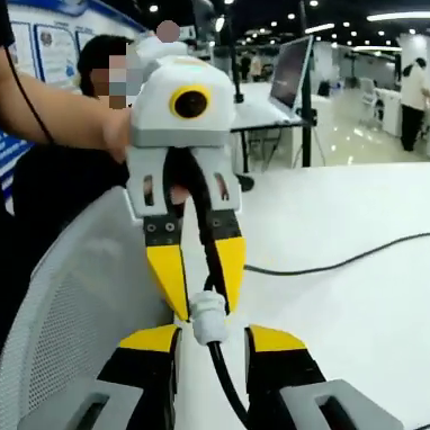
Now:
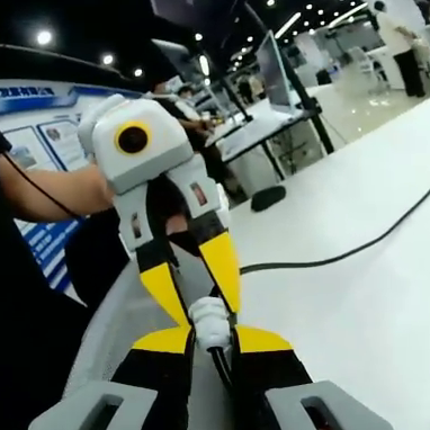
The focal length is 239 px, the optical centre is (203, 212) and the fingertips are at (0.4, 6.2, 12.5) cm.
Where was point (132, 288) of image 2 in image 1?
[86, 235]
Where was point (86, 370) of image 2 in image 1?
[28, 322]
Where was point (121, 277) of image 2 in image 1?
[78, 221]
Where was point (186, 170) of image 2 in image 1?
[214, 156]
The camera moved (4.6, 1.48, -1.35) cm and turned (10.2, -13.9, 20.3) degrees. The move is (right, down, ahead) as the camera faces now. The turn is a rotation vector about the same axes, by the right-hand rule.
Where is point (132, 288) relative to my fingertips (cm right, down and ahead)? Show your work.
In image 1: (86, 235)
Lens distortion: too large to triangulate
Depth ~ 31.5 cm
Right of the camera ~ -10.0 cm
Down from the camera ~ 10.7 cm
Offset = (right, down, depth) - fingertips = (-10.0, 10.7, 31.5) - (0.4, 6.2, 12.5) = (-10.4, 4.5, 19.0) cm
Is that point where the fingertips would close? no
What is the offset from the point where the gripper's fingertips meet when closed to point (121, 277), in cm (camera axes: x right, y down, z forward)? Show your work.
In image 1: (78, 221)
Lens distortion: too large to triangulate
Depth ~ 32.5 cm
Right of the camera ~ -12.0 cm
Down from the camera ~ 9.4 cm
Offset = (right, down, depth) - fingertips = (-12.0, 9.4, 32.5) - (0.4, 6.2, 12.5) = (-12.4, 3.2, 20.0) cm
Is that point where the fingertips would close? no
